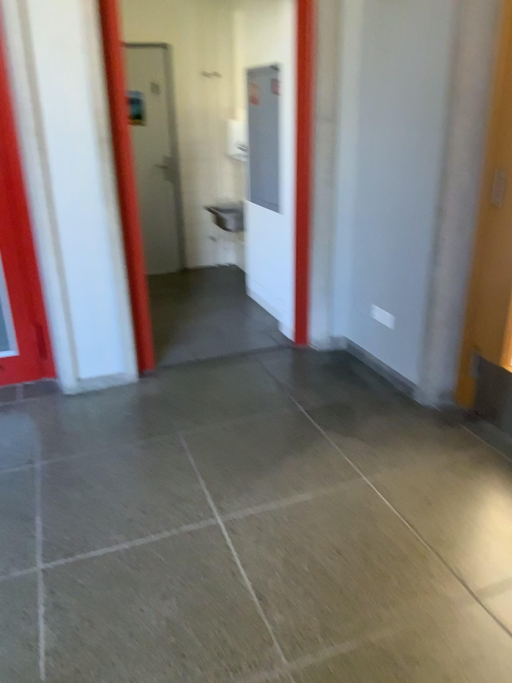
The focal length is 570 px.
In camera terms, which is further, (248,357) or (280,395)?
(248,357)

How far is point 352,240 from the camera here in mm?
3475

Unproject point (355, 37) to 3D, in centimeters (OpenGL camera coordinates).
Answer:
(55, 162, -311)

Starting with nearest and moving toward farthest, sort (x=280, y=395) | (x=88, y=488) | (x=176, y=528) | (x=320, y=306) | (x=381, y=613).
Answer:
(x=381, y=613) → (x=176, y=528) → (x=88, y=488) → (x=280, y=395) → (x=320, y=306)

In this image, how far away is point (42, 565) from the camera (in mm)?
2027

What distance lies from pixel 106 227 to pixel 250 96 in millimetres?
1631

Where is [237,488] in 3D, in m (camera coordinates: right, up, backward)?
(-0.07, -0.66, -2.42)

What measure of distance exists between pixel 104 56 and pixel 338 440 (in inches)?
89.3

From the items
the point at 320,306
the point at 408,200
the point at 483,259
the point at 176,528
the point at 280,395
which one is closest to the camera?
the point at 176,528

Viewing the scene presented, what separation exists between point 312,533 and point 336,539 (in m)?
0.09

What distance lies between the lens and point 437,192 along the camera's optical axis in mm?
2709

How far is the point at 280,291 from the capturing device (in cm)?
393

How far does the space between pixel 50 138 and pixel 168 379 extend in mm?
1455

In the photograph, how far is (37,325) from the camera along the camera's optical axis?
132 inches

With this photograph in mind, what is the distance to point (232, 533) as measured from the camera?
216 centimetres

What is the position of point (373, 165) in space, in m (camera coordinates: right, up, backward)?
(0.66, 0.94, -3.17)

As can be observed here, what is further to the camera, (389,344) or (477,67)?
(389,344)

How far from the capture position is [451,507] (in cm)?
227

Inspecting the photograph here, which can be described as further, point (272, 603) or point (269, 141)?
point (269, 141)

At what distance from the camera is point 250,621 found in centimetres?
179

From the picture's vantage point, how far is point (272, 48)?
12.0 feet

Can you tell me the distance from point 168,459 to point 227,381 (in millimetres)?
819

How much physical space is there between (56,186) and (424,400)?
2.24m
